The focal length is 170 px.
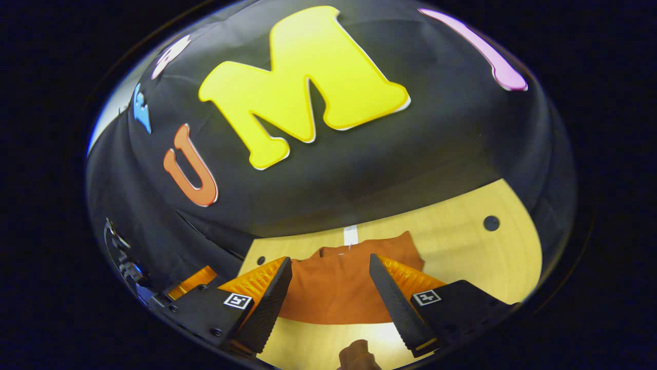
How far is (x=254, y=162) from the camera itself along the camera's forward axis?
0.37m

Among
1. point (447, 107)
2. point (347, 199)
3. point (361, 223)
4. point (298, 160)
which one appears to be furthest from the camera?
point (361, 223)

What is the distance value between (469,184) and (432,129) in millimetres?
304

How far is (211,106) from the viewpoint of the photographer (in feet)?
0.87

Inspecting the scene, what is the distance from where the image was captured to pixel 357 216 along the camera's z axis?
1.778ft

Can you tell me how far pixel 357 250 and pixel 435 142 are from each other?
0.41 metres

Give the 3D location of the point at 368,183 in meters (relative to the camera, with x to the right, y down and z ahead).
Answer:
(0.095, -0.017, 0.398)

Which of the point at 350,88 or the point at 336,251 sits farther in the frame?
the point at 336,251

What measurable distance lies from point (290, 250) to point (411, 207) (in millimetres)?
514

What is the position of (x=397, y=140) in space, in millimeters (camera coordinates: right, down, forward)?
(137, -111, 299)

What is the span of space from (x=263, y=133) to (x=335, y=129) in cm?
15.5

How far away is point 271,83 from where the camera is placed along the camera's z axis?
23.8 centimetres

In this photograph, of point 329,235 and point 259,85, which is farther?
point 329,235

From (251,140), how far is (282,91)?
14.4 centimetres

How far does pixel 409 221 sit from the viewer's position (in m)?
0.50

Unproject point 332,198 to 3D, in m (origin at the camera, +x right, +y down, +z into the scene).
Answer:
(0.008, 0.029, 0.452)

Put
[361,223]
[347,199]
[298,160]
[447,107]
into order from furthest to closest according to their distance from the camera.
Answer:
1. [361,223]
2. [347,199]
3. [298,160]
4. [447,107]

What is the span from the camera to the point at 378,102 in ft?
0.82

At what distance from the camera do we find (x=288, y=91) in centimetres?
25.0

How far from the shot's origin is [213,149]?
1.172ft

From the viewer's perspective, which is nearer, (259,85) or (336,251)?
(259,85)

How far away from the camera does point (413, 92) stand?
22.1 centimetres

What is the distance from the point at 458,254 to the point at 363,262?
0.940 ft
